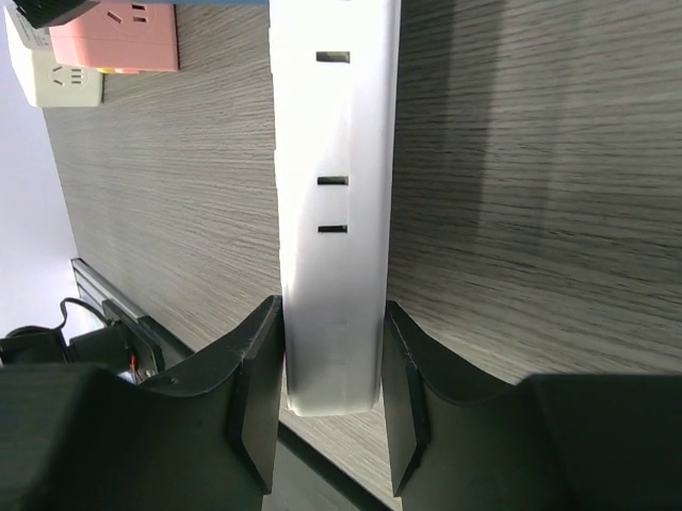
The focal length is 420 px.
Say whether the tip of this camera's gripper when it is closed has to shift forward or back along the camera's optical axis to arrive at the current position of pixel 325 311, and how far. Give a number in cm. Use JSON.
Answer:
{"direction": "back", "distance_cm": 2.8}

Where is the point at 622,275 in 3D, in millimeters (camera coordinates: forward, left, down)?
(115, -78, 6)

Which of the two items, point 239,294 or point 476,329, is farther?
point 239,294

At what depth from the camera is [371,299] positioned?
0.121 metres

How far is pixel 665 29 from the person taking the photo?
9.6 cm

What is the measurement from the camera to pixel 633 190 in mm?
108

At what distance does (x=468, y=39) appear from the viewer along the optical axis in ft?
0.426

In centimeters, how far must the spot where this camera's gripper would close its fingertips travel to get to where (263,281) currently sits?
12.0

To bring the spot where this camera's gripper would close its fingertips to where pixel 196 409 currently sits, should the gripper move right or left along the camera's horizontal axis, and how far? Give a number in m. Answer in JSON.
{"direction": "left", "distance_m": 0.016}

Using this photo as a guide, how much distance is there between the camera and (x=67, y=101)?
0.383 meters

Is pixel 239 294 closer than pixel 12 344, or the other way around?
pixel 239 294

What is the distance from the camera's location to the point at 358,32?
98 mm

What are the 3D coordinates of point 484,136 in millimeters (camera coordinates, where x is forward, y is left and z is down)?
(134, -46, -38)

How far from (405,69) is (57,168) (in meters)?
0.688

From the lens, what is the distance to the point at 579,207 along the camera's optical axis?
0.118 metres

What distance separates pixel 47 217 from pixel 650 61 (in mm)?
813

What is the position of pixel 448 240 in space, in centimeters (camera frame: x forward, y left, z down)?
(15.4, -3.9, -0.6)

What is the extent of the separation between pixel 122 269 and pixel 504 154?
1.622ft

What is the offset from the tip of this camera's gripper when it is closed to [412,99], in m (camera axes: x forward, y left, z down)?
(0.000, -0.028, -0.074)

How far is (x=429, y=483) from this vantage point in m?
0.073

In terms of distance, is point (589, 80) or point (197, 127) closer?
point (589, 80)

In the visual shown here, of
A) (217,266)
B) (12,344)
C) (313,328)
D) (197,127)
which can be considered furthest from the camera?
(12,344)

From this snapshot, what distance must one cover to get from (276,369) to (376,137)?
0.226 feet

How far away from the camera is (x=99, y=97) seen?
0.399 meters

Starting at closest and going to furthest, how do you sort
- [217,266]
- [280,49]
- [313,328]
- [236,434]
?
[236,434] < [280,49] < [313,328] < [217,266]

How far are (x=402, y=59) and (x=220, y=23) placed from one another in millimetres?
130

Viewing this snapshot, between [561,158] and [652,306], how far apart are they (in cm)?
4.7
